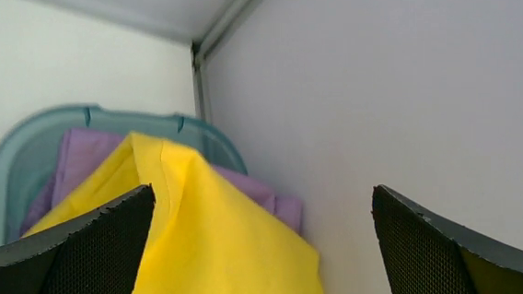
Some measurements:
Prompt: Getting the teal basket at x=30, y=142 to the yellow trousers at x=215, y=280 means moving it which way on screen, right or left?
(A) left (B) right
Response: B

Prompt: Hey, can you tell whether the gripper is left or right of the lilac trousers at x=96, y=151 in this picture?
(A) left (B) right
Response: B

Prompt: To get to the lilac trousers at x=96, y=151, does the yellow trousers at x=215, y=280 need to travel up or down in the frame?
(A) down (B) up
Response: B

Prompt: Would a 1.5 in advance along the gripper axis move the fingertips beyond the level of the yellow trousers at x=215, y=280?
(A) No (B) Yes
Response: B

